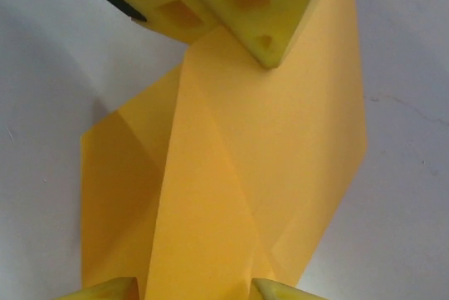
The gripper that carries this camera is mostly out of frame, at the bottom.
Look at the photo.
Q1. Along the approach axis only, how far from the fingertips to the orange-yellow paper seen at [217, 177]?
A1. 0.9cm

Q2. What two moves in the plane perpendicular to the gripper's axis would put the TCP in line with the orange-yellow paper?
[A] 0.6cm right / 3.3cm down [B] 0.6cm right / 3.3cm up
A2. B

